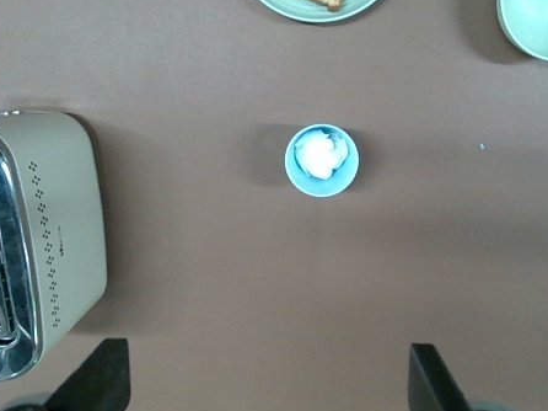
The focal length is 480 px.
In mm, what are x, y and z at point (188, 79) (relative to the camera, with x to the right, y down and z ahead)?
(-101, -150, 569)

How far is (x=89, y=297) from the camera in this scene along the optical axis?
57.2cm

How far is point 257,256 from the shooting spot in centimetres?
61.6

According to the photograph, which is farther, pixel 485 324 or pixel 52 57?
pixel 485 324

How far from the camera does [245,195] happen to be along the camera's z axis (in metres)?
0.60

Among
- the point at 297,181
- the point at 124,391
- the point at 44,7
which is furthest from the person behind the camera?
the point at 44,7

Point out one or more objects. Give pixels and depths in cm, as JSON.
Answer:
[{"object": "whitish cup", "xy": [322, 160], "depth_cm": 54.0}]

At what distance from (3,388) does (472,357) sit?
646mm

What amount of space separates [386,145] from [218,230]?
23.5cm

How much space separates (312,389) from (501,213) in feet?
1.12

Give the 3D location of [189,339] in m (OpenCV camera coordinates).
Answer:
(-0.112, 0.178, 0.650)

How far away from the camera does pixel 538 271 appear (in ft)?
1.95

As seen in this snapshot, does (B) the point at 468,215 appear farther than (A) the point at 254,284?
No

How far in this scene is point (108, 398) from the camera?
0.459 feet

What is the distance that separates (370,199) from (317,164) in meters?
0.09

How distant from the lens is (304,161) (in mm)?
547

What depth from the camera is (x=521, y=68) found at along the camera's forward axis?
0.54 m

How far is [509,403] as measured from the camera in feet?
2.10
